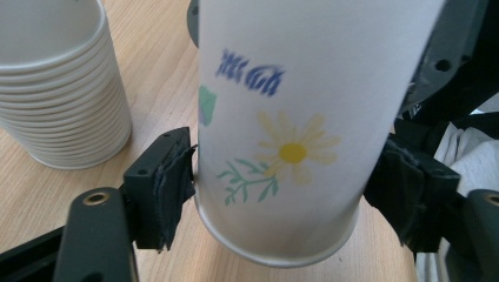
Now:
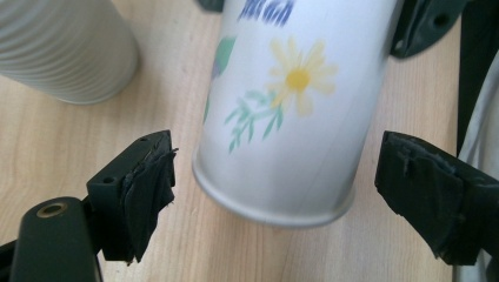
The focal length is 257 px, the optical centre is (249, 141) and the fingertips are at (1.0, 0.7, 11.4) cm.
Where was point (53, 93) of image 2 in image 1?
[37, 152]
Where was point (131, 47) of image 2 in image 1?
[127, 125]
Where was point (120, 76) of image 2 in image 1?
[110, 148]
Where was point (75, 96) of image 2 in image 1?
[58, 159]
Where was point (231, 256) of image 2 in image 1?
out of view
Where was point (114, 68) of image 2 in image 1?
[108, 139]
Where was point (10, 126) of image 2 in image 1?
out of view
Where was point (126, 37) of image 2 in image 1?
[126, 115]
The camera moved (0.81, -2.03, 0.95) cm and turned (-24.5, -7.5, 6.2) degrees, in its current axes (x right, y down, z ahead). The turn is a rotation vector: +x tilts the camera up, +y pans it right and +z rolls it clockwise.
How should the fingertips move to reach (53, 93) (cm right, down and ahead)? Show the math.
In image 1: (37, 152)
Lens distortion: small
Corrected for the turn = (37, 152) rotated by (24.5, 7.5, -6.2) degrees = (75, 63)
Parallax in y = 63 - 93 = -30 px
Pixels from centre = 63 - 141 = -78 px
Depth = (focal length * move down - pixels from centre * move ahead) / parallax = (257 * (-2.03) - (-78) * 0.95) / (-30) = (-521.71 - (-74.1)) / (-30) = -447.61 / (-30) = 14.9 cm
Right of the camera = (x - centre x) * depth / focal length = (53 - 249) * 14.9 / 257 = -11.4 cm
Down from the camera = (y - centre y) * depth / focal length = (93 - 141) * 14.9 / 257 = -2.8 cm
Offset = (right, down, depth) - fingertips = (-11.4, -2.8, 14.9) - (1.0, 0.7, 11.4) = (-12.4, -3.5, 3.5) cm
Between the fingers? no
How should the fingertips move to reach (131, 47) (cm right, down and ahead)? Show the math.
In image 1: (127, 125)
Lens distortion: small
Corrected for the turn = (127, 125) rotated by (24.5, 7.5, -6.2) degrees = (148, 22)
Parallax in y = 22 - 47 = -25 px
Pixels from centre = 22 - 141 = -119 px
Depth = (focal length * move down - pixels from centre * move ahead) / parallax = (257 * (-2.03) - (-119) * 0.95) / (-25) = (-521.71 - (-113.05)) / (-25) = -408.66 / (-25) = 16.3 cm
Right of the camera = (x - centre x) * depth / focal length = (131 - 249) * 16.3 / 257 = -7.5 cm
Down from the camera = (y - centre y) * depth / focal length = (47 - 141) * 16.3 / 257 = -6.0 cm
Offset = (right, down, depth) - fingertips = (-7.5, -6.0, 16.3) - (1.0, 0.7, 11.4) = (-8.5, -6.7, 4.9) cm
Between the fingers? no
